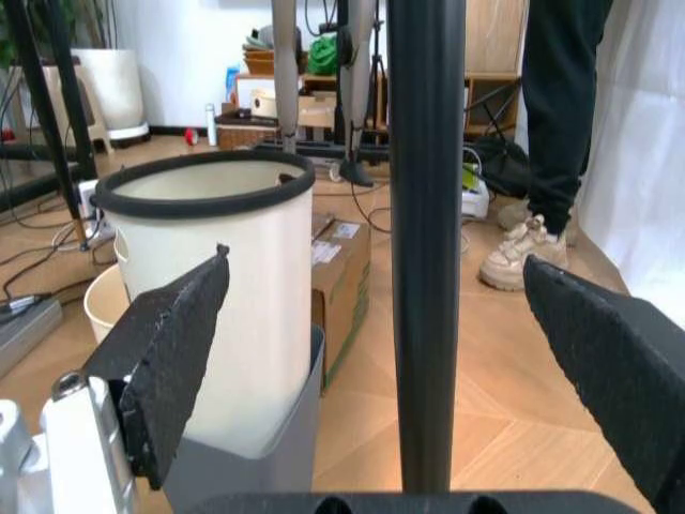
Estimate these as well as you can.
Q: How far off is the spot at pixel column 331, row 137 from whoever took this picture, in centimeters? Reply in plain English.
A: From where the picture was taken, the spot at pixel column 331, row 137 is about 198.6cm away.
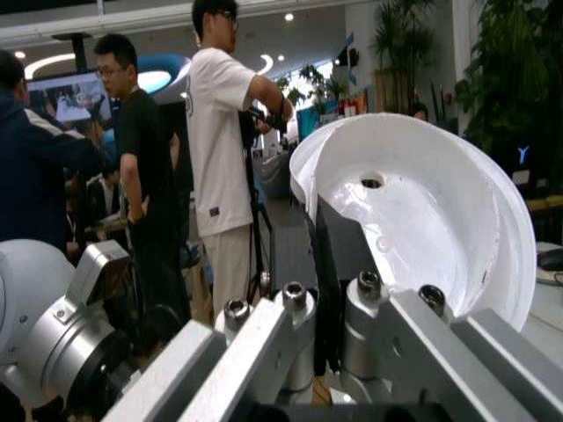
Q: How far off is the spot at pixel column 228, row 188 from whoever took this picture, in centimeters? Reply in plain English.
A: From where the picture was taken, the spot at pixel column 228, row 188 is about 121.4cm away.
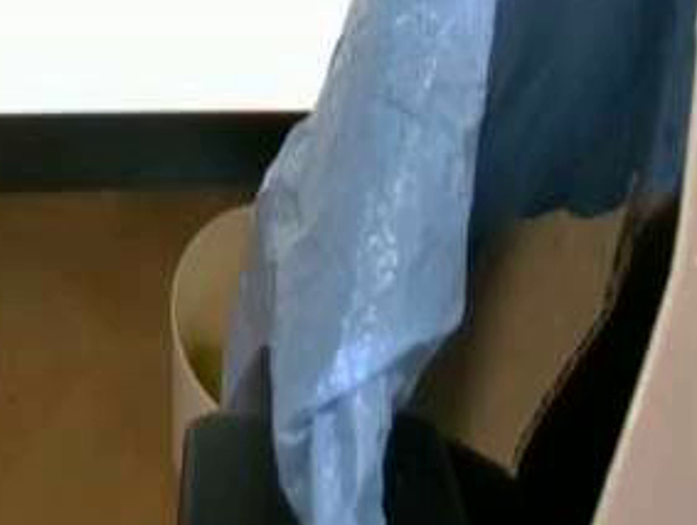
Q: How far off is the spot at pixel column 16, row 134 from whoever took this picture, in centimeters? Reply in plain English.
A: From where the picture was taken, the spot at pixel column 16, row 134 is about 21.7cm away.
